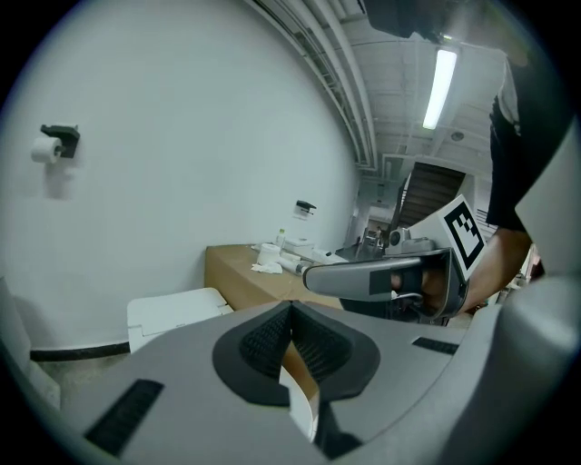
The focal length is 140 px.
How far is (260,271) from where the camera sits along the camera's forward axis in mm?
603

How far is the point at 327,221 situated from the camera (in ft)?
7.01

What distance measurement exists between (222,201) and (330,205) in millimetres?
1734

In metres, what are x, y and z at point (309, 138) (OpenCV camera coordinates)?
(0.216, -0.983, 1.251)

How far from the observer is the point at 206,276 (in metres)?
0.71

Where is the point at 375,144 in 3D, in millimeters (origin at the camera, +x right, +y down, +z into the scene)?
(1524, -1553, 1927)

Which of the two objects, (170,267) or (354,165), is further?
(354,165)

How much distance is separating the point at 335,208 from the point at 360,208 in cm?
228.1

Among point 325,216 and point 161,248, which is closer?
point 161,248

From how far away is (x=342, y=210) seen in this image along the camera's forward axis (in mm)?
2701

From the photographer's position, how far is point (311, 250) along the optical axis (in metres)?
1.30

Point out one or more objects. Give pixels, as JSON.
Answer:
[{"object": "ceiling tube lamp", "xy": [442, 86]}]

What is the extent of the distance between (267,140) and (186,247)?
878 mm

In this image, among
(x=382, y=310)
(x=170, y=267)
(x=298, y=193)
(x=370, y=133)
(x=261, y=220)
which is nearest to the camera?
(x=382, y=310)

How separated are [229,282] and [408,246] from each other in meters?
0.62

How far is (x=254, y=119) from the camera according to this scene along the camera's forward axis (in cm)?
74.3

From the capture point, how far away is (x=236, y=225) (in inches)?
34.37

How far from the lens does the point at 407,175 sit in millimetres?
2675
